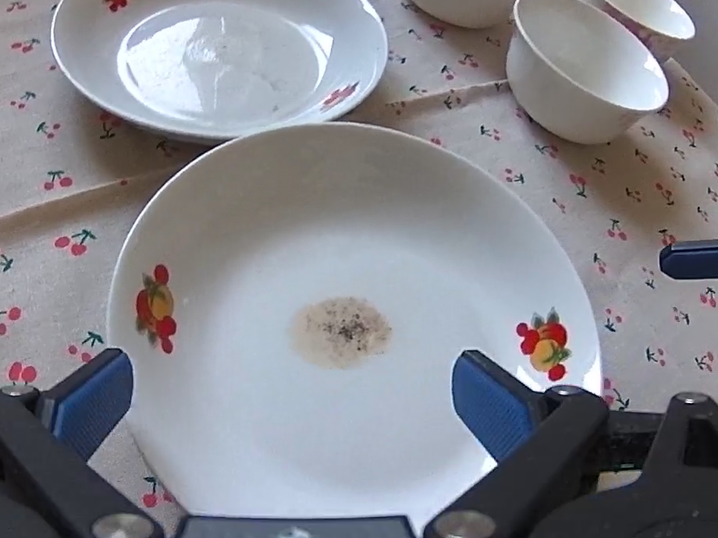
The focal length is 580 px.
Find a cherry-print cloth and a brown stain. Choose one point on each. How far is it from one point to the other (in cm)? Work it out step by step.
Cherry-print cloth: pixel (4, 132), depth ≈ 26.2 cm
Brown stain: pixel (343, 332), depth ≈ 21.4 cm
Difference across the image ≈ 18.3 cm
Depth difference = 26.2 - 21.4 = 4.8 cm
Distance = sqrt(difference across the image^2 + depth difference^2) = sqrt(18.3^2 + 4.8^2) = 18.9 cm
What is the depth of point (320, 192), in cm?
24.0
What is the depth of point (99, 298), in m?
0.220
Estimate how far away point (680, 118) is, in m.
0.372
